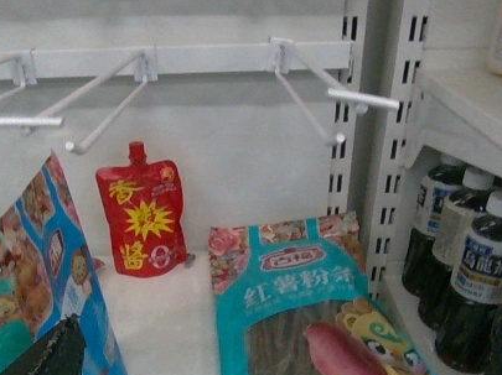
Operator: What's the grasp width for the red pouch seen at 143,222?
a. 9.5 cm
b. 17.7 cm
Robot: a
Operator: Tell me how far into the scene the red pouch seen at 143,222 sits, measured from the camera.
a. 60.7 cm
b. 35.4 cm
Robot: a
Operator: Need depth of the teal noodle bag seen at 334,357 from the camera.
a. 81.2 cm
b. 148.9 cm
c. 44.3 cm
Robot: c
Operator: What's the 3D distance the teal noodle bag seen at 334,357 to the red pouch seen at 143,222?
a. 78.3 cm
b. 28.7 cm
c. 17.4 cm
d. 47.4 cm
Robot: b
